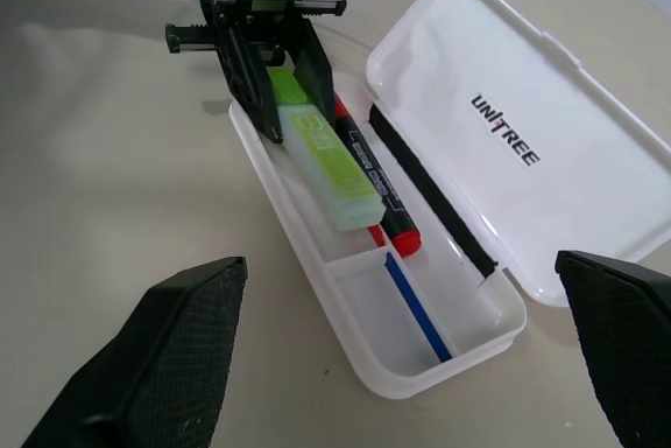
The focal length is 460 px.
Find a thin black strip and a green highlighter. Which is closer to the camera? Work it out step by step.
Thin black strip: pixel (391, 139), depth ≈ 28.3 cm
Green highlighter: pixel (330, 170), depth ≈ 22.3 cm
Comparison: 22.3 < 28.3
Closer: green highlighter
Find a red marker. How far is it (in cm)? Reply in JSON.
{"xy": [397, 223], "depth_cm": 22.4}
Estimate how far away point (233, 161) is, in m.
0.25
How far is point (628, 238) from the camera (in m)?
0.21
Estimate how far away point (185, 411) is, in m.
0.07
